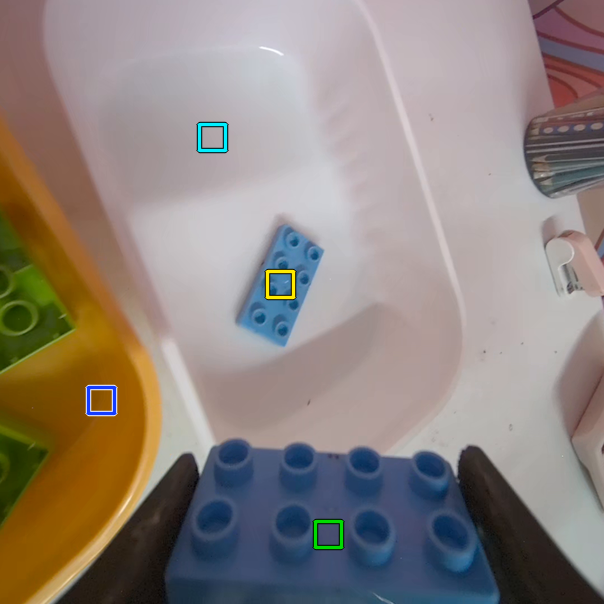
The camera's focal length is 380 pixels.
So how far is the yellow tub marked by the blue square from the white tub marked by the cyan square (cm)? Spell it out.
Fourteen centimetres
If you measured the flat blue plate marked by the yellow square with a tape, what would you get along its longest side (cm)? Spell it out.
Six centimetres
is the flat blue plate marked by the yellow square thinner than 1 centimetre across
No
